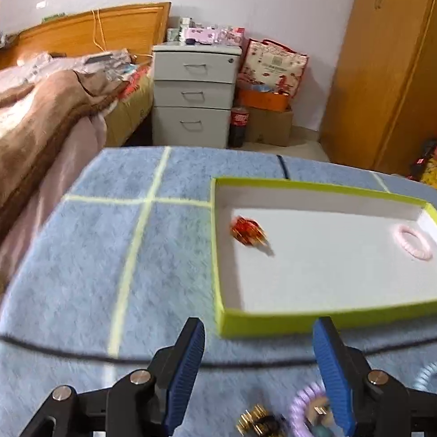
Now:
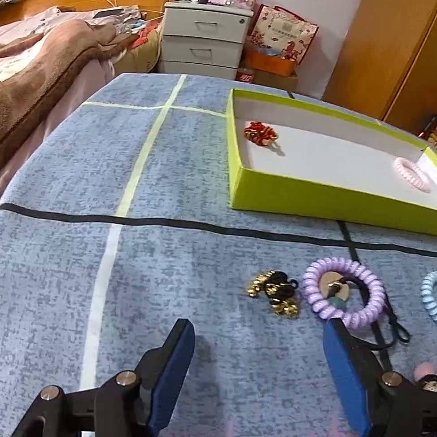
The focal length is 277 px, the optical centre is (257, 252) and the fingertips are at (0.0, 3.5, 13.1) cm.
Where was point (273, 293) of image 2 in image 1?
[261, 432]
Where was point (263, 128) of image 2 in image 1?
[250, 226]
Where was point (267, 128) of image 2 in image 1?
[254, 226]
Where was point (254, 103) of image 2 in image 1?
[240, 190]
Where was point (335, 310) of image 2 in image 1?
out of view
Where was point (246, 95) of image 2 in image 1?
[231, 182]
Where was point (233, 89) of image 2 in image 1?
[218, 174]
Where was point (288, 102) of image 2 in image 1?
[278, 184]
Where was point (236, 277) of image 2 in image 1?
[226, 415]
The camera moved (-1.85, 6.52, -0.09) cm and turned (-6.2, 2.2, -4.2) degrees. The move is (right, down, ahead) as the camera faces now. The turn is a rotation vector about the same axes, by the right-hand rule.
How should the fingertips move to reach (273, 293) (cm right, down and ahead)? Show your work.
Same point in image 1: (261, 432)
Lens distortion: too large to triangulate
Depth ~ 14.3 cm
Right of the camera = (x - centre x) * depth / focal length = (273 - 257) * 14.3 / 277 = 0.8 cm
Down from the camera = (y - centre y) * depth / focal length = (293 - 252) * 14.3 / 277 = 2.1 cm
Offset = (right, down, depth) - fingertips = (0.8, 2.1, 14.3) - (0.0, 3.5, 13.1) = (0.8, -1.4, 1.2) cm
Between the fingers? no
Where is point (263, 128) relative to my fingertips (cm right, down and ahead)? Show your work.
Same point in image 1: (250, 226)
Lens distortion: too large to triangulate
Depth ~ 23.8 cm
Right of the camera ~ 0.6 cm
Down from the camera ~ -11.6 cm
Offset = (right, down, depth) - fingertips = (0.6, -11.6, 23.8) - (0.0, 3.5, 13.1) = (0.6, -15.1, 10.7) cm
Between the fingers? no
